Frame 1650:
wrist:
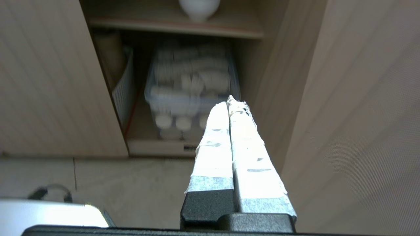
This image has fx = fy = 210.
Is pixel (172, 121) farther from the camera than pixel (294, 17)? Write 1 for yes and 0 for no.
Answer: 1
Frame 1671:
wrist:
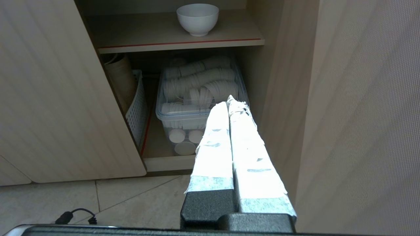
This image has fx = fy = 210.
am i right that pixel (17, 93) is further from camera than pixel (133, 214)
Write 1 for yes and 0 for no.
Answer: 0
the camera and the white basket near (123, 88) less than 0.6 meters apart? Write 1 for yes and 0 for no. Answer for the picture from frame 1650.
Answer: 0
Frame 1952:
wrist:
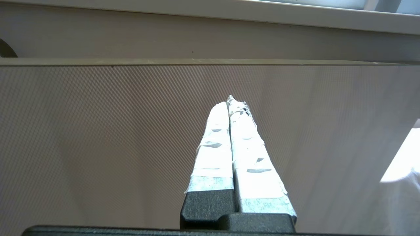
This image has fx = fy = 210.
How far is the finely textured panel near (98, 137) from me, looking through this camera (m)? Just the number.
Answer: 0.208
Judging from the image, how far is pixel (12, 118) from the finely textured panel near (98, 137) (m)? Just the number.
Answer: 0.072
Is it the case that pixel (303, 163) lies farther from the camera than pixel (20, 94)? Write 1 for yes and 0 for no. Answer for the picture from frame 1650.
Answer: 0
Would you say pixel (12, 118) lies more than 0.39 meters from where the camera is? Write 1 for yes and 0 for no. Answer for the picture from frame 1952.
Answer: 0
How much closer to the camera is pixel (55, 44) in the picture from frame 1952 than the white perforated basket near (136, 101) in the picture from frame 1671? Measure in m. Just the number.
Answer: 0.589
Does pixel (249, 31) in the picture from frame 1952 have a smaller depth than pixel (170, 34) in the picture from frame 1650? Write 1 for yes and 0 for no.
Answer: 1
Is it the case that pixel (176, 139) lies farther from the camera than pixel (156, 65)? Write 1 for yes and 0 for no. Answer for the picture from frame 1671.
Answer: 0
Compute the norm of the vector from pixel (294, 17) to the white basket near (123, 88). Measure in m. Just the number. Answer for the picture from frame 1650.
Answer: 0.594
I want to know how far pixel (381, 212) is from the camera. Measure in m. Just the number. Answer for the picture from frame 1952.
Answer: 0.448
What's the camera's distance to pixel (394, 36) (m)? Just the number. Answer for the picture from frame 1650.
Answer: 0.217
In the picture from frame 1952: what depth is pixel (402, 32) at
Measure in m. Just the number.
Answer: 0.207
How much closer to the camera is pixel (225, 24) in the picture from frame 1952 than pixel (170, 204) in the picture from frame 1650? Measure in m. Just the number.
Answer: 0.533
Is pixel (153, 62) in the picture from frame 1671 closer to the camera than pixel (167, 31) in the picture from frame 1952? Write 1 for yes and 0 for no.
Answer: 0
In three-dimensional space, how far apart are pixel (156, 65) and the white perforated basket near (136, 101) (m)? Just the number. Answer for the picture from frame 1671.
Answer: 0.328
